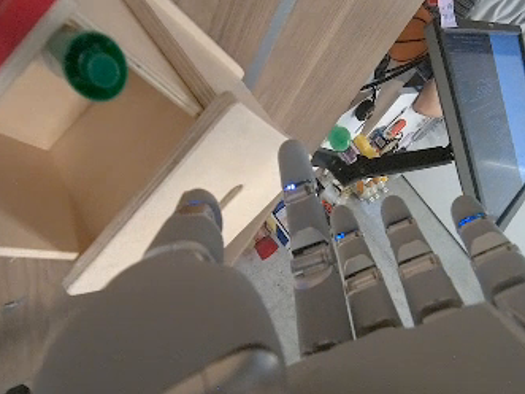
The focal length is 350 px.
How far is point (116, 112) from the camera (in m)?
0.229
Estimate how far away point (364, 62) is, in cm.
49.9
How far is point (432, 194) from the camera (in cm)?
223.3
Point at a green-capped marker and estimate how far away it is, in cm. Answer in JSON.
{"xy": [86, 53], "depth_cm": 10.2}
